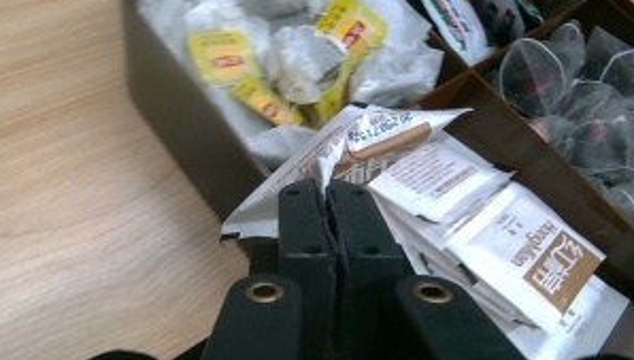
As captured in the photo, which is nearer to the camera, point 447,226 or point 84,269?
point 84,269

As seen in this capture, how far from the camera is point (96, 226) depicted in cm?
18.5

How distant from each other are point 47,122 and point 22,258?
6.5cm

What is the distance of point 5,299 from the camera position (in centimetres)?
16.1

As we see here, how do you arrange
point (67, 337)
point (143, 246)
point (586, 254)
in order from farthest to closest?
point (586, 254) → point (143, 246) → point (67, 337)

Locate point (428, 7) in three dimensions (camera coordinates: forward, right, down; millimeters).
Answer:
(235, 54, -85)

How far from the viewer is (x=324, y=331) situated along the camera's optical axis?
0.079 m

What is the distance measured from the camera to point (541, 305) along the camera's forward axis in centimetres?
18.6

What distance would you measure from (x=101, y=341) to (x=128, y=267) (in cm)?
3.0

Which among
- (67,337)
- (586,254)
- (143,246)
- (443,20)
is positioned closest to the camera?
(67,337)

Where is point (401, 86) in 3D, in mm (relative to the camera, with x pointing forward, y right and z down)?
(203, 35, -40)

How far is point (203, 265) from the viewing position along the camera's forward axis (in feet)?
0.629

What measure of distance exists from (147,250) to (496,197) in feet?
0.516

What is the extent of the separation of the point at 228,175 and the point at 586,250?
160 millimetres

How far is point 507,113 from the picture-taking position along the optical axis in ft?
0.742

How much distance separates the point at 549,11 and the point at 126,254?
0.965 ft

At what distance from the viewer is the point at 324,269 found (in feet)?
0.258

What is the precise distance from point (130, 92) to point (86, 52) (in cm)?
3.6

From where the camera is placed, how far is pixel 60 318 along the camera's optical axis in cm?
16.4

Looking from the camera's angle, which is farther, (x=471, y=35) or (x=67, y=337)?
(x=471, y=35)

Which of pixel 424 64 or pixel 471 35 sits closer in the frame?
pixel 424 64

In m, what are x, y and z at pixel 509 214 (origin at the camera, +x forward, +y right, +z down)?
(0.213, 0.085, 0.015)

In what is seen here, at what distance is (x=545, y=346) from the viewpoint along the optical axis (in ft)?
0.609
